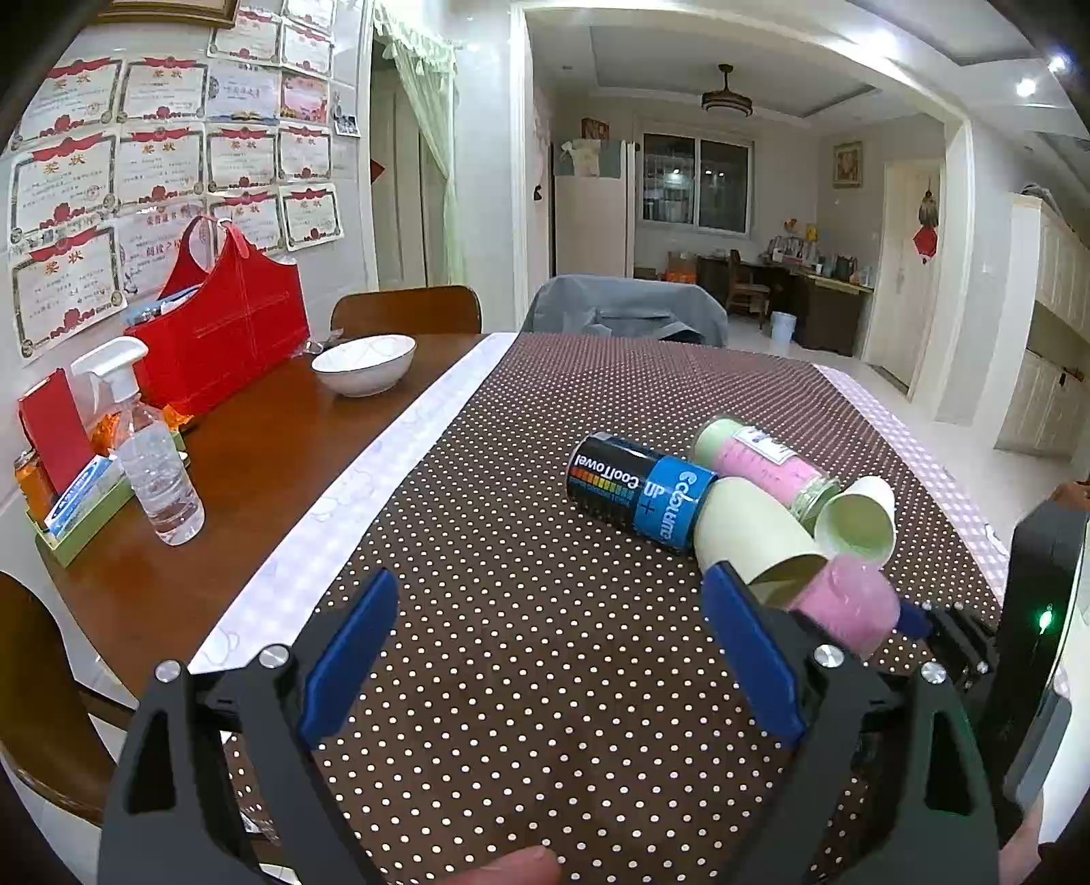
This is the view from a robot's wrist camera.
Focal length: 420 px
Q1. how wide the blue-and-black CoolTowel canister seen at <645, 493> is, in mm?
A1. A grasp on the blue-and-black CoolTowel canister seen at <645, 493> requires a jaw opening of about 65 mm.

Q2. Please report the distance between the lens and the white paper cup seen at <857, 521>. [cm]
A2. From the viewpoint of this photo, the white paper cup seen at <857, 521> is 27.5 cm away.

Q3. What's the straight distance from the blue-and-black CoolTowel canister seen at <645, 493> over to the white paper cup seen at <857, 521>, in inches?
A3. The 3D distance between the blue-and-black CoolTowel canister seen at <645, 493> and the white paper cup seen at <857, 521> comes to 7.4 in.

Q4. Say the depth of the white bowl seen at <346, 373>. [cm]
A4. In camera coordinates, the white bowl seen at <346, 373> has a depth of 53.4 cm.

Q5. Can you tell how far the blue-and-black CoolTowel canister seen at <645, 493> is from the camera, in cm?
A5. The blue-and-black CoolTowel canister seen at <645, 493> lies at roughly 29.5 cm from the camera.

